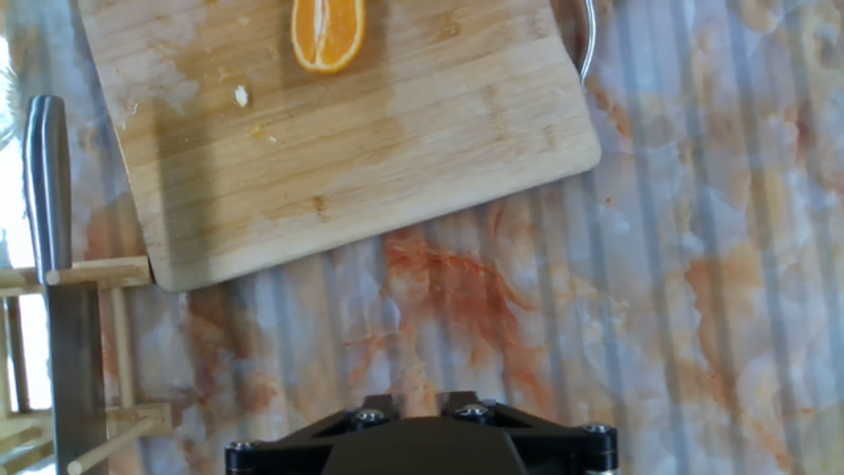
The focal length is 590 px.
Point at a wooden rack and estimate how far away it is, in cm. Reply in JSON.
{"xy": [139, 421], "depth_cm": 43.7}
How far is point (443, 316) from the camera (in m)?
0.45
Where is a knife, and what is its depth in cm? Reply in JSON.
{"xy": [69, 298], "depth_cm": 38.7}
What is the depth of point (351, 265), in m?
0.45
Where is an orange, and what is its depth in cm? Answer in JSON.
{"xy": [326, 46], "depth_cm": 40.0}
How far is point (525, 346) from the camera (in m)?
0.44
